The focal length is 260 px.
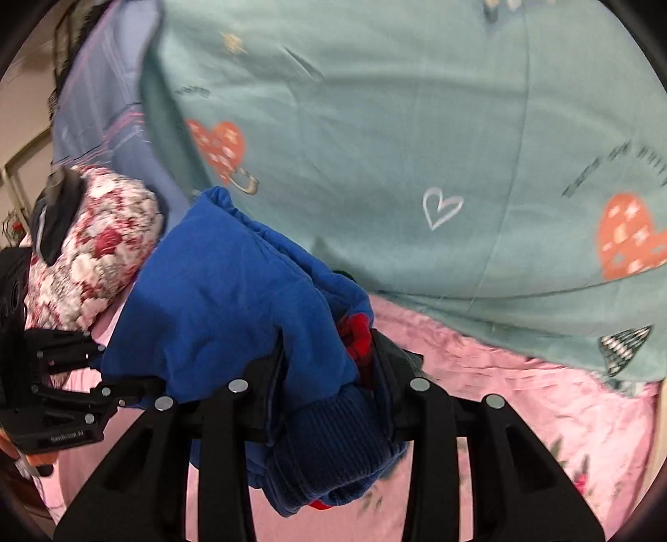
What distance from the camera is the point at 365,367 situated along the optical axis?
10.7cm

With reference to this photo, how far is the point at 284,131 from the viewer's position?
27.7cm

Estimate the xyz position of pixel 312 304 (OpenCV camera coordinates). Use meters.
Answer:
(-0.009, 0.015, 0.121)

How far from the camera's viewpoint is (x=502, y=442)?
0.153 ft

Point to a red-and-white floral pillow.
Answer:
(92, 250)

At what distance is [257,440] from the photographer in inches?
2.56

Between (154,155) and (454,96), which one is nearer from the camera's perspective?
(454,96)

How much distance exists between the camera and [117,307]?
41.2 centimetres

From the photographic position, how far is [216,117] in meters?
0.300

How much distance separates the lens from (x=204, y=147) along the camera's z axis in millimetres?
371

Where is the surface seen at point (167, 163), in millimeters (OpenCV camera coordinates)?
(-300, -201, 370)

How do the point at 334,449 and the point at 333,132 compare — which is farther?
the point at 333,132

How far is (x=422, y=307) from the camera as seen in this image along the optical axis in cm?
33.9

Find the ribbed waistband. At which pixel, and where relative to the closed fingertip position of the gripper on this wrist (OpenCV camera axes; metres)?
(334, 450), offset (0.000, 0.028, -0.053)

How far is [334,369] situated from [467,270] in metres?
0.244

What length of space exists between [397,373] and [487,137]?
21.8 centimetres

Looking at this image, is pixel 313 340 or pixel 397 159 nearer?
pixel 313 340

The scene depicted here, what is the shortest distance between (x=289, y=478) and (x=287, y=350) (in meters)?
0.055

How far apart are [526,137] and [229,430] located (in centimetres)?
27.7
